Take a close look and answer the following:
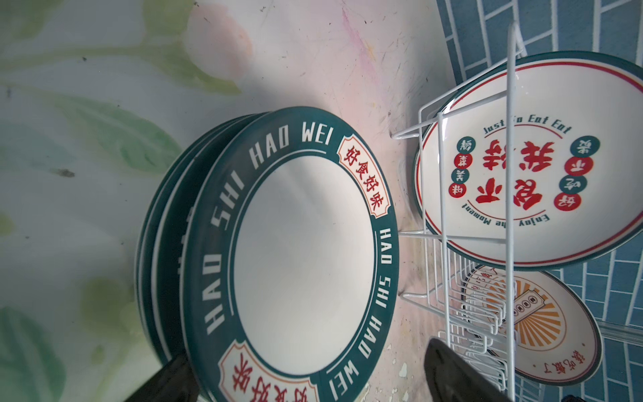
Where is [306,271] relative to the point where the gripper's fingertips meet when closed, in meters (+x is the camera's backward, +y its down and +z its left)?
(-0.060, -0.018, 0.004)

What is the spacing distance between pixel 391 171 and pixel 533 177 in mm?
144

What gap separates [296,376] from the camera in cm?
12.9

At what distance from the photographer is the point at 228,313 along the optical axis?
0.326 feet

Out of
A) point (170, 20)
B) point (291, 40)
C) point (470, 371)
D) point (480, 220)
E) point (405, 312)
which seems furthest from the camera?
point (405, 312)

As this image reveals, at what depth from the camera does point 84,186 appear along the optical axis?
4.07 inches

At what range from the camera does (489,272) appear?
40.4 cm

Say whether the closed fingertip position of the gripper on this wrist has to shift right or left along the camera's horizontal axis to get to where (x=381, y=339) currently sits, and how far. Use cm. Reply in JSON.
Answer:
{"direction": "right", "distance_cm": 5.9}

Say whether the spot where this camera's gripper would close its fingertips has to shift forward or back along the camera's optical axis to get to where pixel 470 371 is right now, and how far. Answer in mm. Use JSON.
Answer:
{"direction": "back", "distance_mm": 21}

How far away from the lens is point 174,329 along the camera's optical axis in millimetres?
84

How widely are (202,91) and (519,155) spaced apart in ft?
1.015

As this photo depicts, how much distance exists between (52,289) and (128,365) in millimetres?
48

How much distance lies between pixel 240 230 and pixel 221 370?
5.4 centimetres

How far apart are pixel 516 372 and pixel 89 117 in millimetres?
583

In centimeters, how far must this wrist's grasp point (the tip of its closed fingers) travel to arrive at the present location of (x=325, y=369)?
6.7

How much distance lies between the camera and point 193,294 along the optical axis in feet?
0.264

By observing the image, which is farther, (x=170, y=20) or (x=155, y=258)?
(x=170, y=20)

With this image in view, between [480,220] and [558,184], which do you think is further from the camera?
[480,220]

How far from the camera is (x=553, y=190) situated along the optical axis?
233 millimetres

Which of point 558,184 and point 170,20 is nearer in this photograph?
point 170,20

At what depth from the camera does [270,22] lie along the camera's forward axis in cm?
16.7

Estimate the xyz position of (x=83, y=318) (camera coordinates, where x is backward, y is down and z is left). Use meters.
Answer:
(-0.102, 0.042, 0.105)

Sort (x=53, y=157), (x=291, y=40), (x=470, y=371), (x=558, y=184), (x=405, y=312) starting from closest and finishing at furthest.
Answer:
(x=470, y=371) < (x=53, y=157) < (x=291, y=40) < (x=558, y=184) < (x=405, y=312)

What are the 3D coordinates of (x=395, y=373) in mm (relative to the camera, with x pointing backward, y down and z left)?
(-283, 180, -105)

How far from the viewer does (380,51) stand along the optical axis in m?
0.265

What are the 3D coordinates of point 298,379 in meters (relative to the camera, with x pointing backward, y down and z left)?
(-0.129, 0.085, 0.008)

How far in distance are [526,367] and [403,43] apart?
499 millimetres
